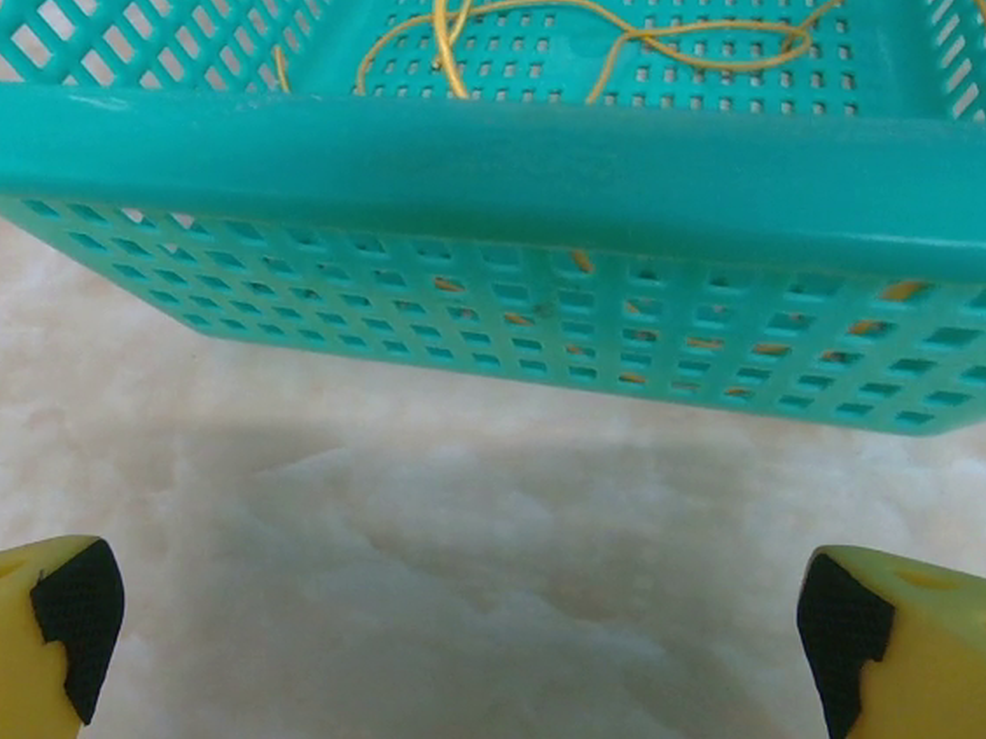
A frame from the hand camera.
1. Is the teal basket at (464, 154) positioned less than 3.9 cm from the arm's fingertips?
no
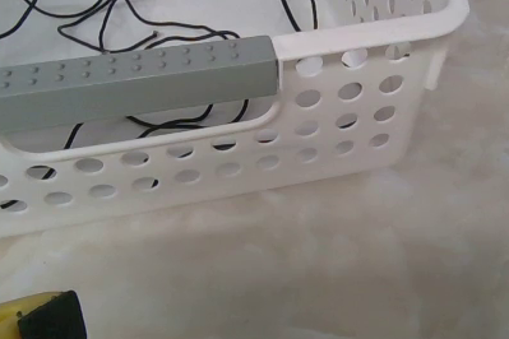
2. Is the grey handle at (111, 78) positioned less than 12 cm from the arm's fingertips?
yes
